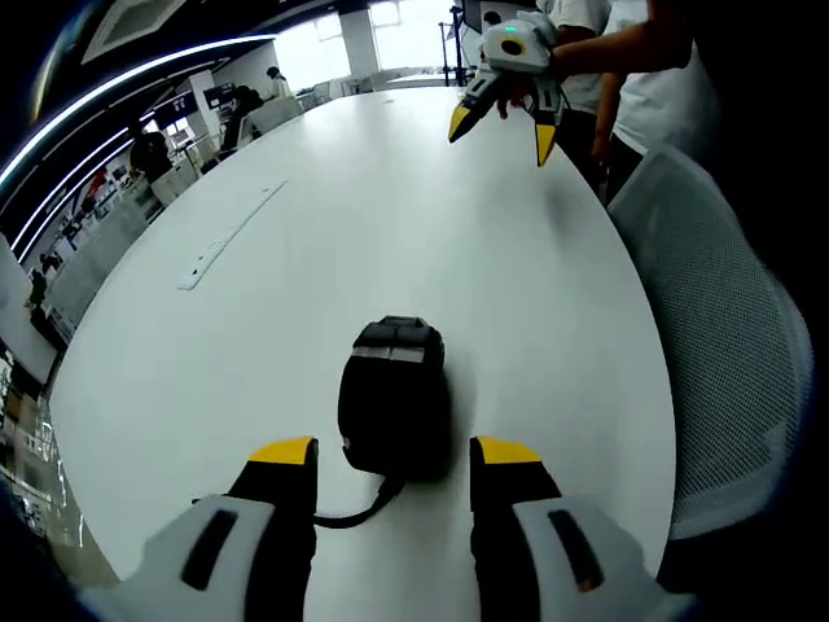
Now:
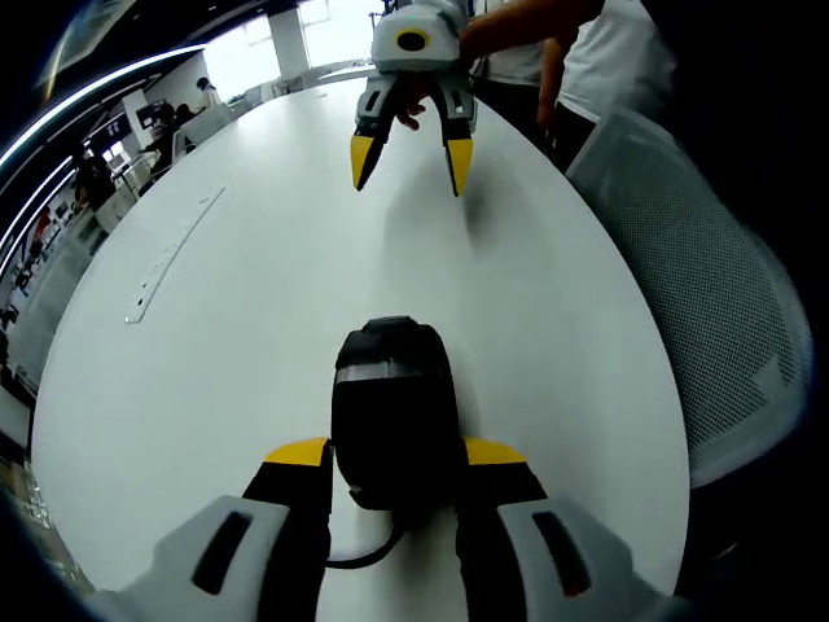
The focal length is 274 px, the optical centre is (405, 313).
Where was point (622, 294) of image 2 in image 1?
[640, 325]
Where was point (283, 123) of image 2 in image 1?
[350, 122]
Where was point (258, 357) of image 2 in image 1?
[305, 328]
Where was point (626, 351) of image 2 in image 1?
[633, 378]
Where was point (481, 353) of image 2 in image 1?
[497, 355]
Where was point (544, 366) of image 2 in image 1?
[552, 376]
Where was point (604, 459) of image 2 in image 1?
[591, 473]
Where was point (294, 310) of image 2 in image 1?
[343, 294]
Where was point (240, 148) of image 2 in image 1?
[306, 141]
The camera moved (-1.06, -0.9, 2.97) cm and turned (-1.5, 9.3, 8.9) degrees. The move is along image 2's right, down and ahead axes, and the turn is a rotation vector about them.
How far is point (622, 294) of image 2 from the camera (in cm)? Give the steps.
In image 1: (640, 325)
Lens distortion: too large to triangulate
Estimated depth ~ 19.9 cm
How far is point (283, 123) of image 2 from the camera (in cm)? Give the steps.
In image 1: (350, 122)
Lens distortion: too large to triangulate
Estimated depth ~ 63.3 cm
